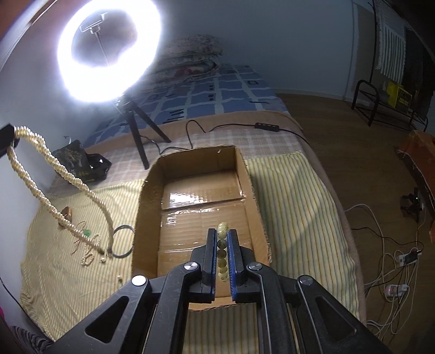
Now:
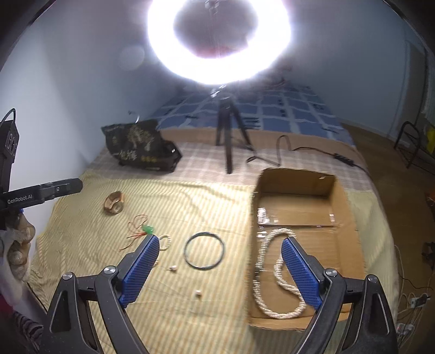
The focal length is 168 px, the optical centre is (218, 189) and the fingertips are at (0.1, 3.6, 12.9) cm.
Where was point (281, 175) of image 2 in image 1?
[176, 159]
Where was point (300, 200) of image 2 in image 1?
[208, 177]
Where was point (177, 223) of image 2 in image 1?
[105, 223]
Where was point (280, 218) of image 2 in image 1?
[185, 200]
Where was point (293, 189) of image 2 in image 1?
[196, 169]
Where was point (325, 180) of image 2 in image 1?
[223, 152]
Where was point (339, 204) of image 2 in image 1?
[242, 174]
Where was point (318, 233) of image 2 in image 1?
[226, 208]
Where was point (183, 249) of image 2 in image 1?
[108, 243]
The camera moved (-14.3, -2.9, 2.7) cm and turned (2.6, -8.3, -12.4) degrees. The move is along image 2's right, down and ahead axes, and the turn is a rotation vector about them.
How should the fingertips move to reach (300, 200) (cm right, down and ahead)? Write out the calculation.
Match in image 1: (208, 177)
Lens distortion: too large to triangulate
Estimated depth ≈ 31.4 cm
Right of the camera ≈ 16.7 cm
Down from the camera ≈ 2.2 cm
From the fingertips = (right, down, depth) - fingertips = (16.7, 2.2, 31.4) - (0.1, 3.6, 12.9) = (16.6, -1.4, 18.5) cm
Between the fingers? no
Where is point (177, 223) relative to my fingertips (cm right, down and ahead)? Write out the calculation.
Match in image 1: (105, 223)
Lens distortion: too large to triangulate
Estimated depth ≈ 31.5 cm
Right of the camera ≈ -8.0 cm
Down from the camera ≈ 6.8 cm
From the fingertips = (right, down, depth) - fingertips = (-8.0, 6.8, 31.5) - (0.1, 3.6, 12.9) = (-8.1, 3.2, 18.6) cm
Between the fingers? no
